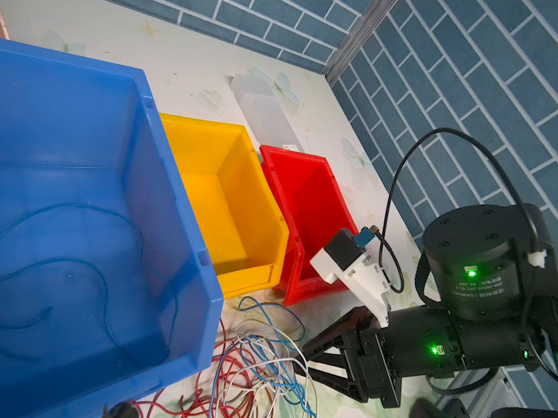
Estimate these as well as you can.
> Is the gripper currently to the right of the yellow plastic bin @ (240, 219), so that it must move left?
Yes
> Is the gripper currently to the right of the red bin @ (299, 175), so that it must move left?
No
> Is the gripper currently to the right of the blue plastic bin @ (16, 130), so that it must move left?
Yes
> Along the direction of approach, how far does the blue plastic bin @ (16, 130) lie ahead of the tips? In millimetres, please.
182
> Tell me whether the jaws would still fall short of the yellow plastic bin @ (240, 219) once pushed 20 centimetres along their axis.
Yes
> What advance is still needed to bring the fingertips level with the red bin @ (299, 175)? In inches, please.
13.7
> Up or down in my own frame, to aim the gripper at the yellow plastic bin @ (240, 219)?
down
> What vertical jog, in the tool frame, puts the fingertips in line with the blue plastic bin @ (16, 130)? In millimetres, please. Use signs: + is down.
-63
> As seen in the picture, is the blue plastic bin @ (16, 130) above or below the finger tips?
Above
